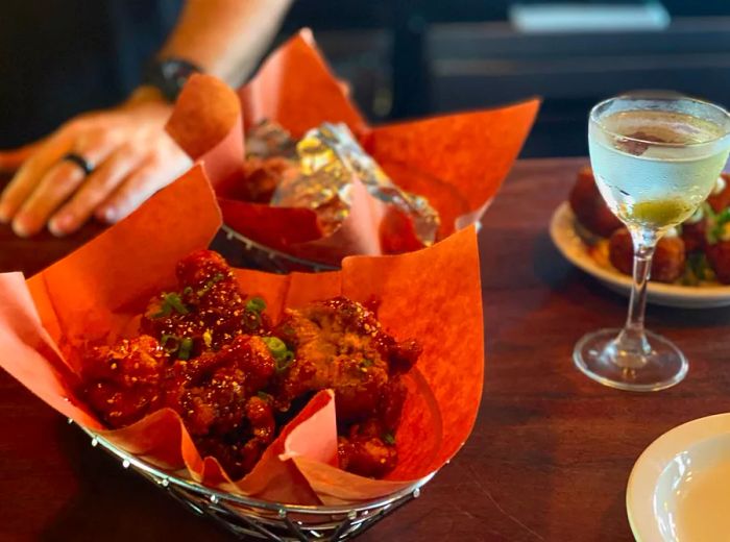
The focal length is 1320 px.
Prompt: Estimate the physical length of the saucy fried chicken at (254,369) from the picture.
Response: roughly 17.1 cm

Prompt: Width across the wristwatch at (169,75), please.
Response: roughly 4.2 cm

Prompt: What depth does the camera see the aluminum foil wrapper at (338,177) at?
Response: roughly 91.6 cm

